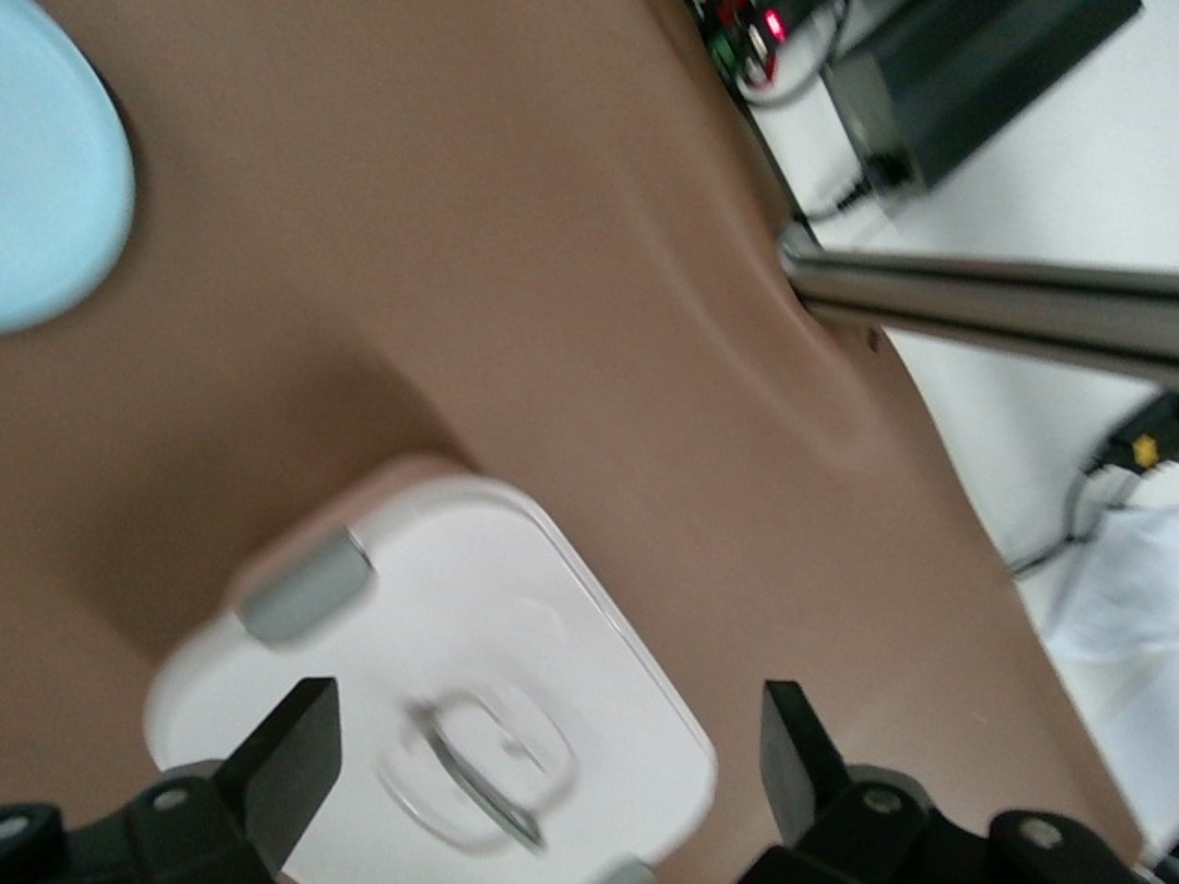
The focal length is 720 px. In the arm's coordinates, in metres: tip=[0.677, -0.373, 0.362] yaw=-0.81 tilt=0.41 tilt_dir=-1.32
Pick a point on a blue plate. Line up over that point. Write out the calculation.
Blue plate: pixel (48, 166)
Spot straight below the gripper: (388, 403)
Error right in the image ≈ -0.166 m
Error up in the image ≈ 0.152 m
Image right, in the arm's axes = (cos(yaw), sin(yaw)) = (cos(-0.81), sin(-0.81)) = (0.689, -0.724)
Image up, in the arm's axes = (-sin(yaw), cos(yaw)) = (0.724, 0.689)
Move = error right × image right + error up × image up = -0.166 × (0.689, -0.724) + 0.152 × (0.724, 0.689) = (-0.004, 0.225) m
Goal = tip + move = (0.677, -0.373) + (-0.004, 0.225) = (0.673, -0.148) m
Distance to move = √((-0.004)² + 0.225²) = 0.225 m
Already lined up (within 0.02 m)? 0.225 ≥ 0.02, so no
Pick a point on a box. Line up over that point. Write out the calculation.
Box: pixel (590, 645)
Spot straight below the gripper: (388, 403)
Error right in the image ≈ 0.089 m
Error up in the image ≈ -0.127 m
Image right, in the arm's axes = (cos(yaw), sin(yaw)) = (cos(-0.81), sin(-0.81)) = (0.689, -0.724)
Image up, in the arm's axes = (-sin(yaw), cos(yaw)) = (0.724, 0.689)
Move = error right × image right + error up × image up = 0.089 × (0.689, -0.724) + (-0.127) × (0.724, 0.689) = (-0.031, -0.152) m
Goal = tip + move = (0.677, -0.373) + (-0.031, -0.152) = (0.646, -0.525) m
Distance to move = √((-0.031)² + (-0.152)²) = 0.155 m
Already lined up (within 0.02 m)? 0.155 ≥ 0.02, so no
